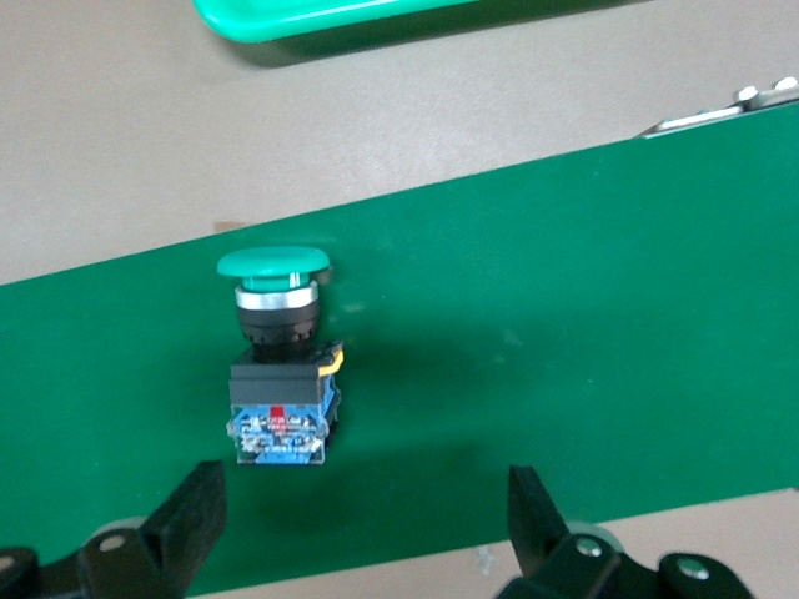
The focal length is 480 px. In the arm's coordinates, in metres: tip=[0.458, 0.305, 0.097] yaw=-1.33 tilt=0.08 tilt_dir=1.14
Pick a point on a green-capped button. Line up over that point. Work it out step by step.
Green-capped button: at (276, 362)
Going straight down, the gripper lands at: (380, 443)
Gap right in the picture: about -0.032 m
Gap up in the picture: about 0.039 m
Picture right, in the arm's axes = (cos(yaw), sin(yaw)) = (cos(-1.33), sin(-1.33)) = (0.238, -0.971)
Picture up, in the arm's axes = (-sin(yaw), cos(yaw)) = (0.971, 0.238)
Move = gap right * picture right + gap up * picture up = -0.032 * (0.238, -0.971) + 0.039 * (0.971, 0.238) = (0.030, 0.040) m
Target = tip + move = (0.458, 0.305) + (0.030, 0.040) = (0.488, 0.345) m
Distance to move = sqrt(0.030^2 + 0.040^2) = 0.050 m
Lined up already (within 0.02 m)? 0.050 >= 0.02, so no
